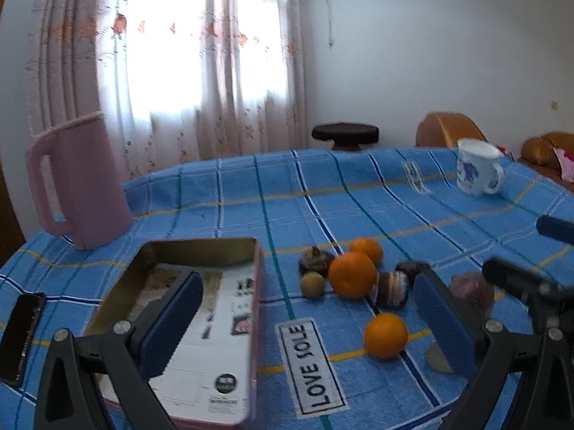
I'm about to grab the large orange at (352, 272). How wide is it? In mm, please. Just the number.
45
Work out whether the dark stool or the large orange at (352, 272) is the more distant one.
dark stool
